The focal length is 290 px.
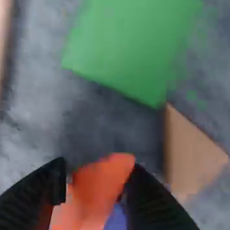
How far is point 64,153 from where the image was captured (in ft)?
0.383

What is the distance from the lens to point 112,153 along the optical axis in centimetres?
11.8

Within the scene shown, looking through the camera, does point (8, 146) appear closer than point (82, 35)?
No

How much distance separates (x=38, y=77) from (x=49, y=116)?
0.016 m

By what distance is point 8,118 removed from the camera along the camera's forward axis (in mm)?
109

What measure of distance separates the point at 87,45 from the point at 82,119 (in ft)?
0.104

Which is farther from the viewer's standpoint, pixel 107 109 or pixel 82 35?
pixel 107 109

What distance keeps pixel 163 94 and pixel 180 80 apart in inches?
0.54

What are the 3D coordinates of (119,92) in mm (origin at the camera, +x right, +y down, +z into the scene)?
(1, -7, 98)

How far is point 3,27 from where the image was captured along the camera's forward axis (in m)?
0.086

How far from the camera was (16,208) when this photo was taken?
0.091 meters

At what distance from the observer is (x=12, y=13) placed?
94 millimetres

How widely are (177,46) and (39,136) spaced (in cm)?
6.0

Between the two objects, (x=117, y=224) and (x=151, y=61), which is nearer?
(x=151, y=61)

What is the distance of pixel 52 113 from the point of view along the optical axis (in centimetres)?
11.0

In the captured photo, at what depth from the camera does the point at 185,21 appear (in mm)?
90

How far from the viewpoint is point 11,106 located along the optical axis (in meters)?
0.107

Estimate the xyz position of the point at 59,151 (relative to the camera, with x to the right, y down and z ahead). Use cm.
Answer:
(-2.2, 1.5, 11.6)

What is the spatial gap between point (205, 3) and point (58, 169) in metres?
0.076

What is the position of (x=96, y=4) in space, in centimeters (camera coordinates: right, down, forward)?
(-0.5, -3.2, 8.6)

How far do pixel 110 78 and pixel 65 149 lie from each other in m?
0.038
